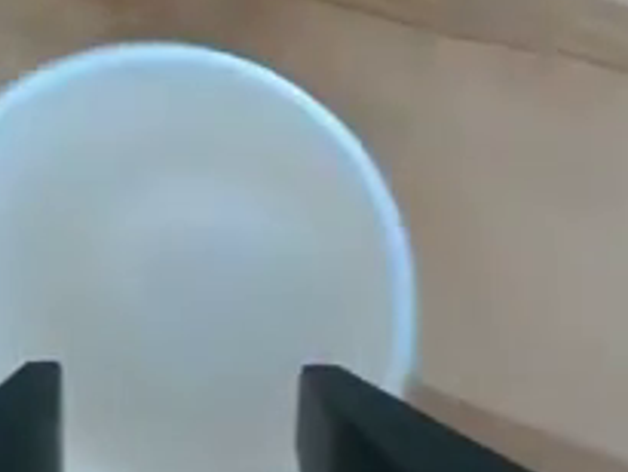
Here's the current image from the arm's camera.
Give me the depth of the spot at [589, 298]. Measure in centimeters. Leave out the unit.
24.7
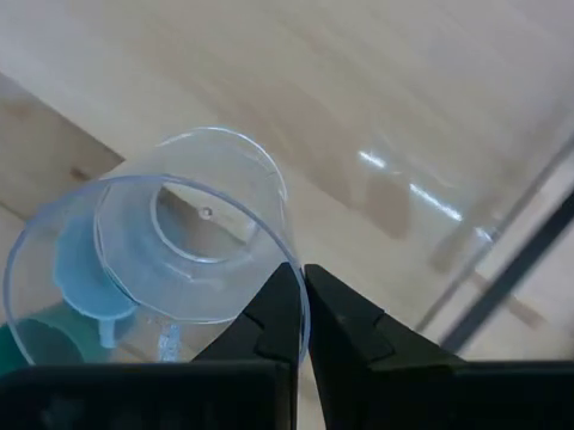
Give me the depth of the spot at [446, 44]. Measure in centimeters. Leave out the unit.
19.0
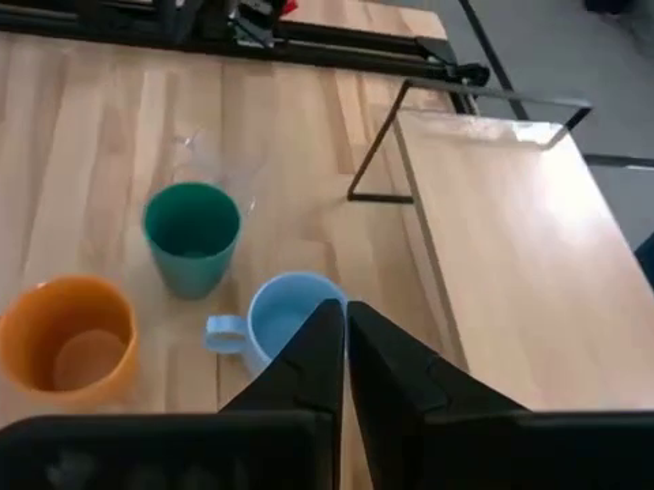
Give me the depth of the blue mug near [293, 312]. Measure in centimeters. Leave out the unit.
39.4
